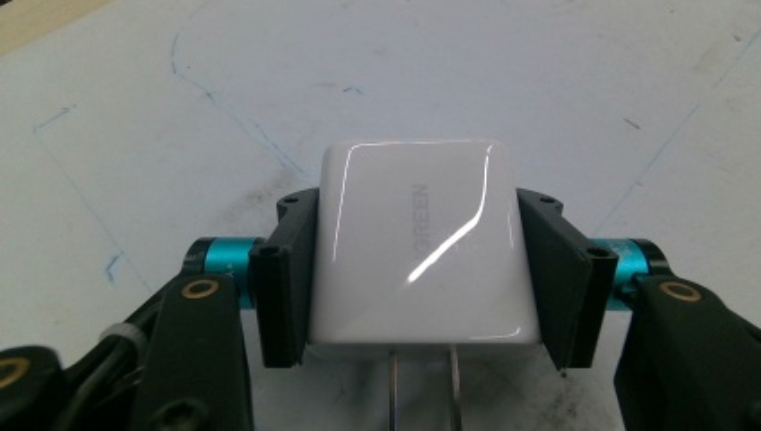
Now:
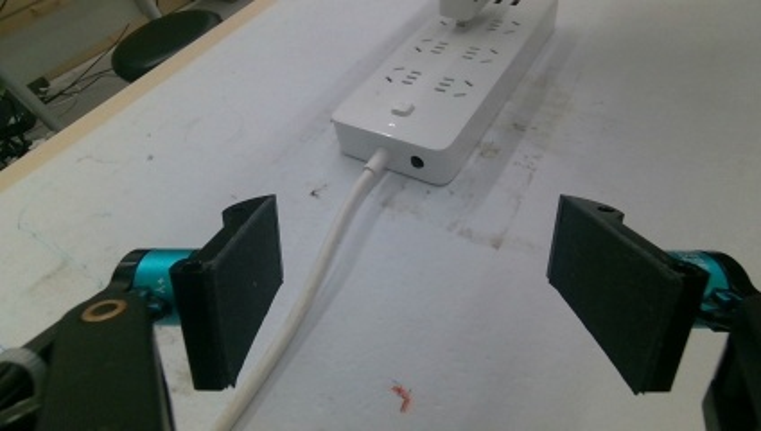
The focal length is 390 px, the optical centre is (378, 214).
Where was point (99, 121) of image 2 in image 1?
out of view
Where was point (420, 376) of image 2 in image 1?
out of view
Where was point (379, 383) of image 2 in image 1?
out of view
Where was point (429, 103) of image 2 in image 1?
out of view
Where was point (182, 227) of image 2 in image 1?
[541, 154]
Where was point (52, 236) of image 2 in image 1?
[249, 102]
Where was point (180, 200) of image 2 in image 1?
[509, 91]
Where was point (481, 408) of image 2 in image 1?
out of view
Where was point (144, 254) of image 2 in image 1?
on the gripper
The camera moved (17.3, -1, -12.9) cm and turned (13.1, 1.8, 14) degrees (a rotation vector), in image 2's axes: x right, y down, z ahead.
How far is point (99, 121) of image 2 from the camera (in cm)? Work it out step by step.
In image 1: out of view, so can't triangulate
Depth by eye ≈ 36.4 cm
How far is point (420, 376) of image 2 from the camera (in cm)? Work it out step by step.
In image 1: out of view, so can't triangulate
Depth by eye ≈ 16.8 cm
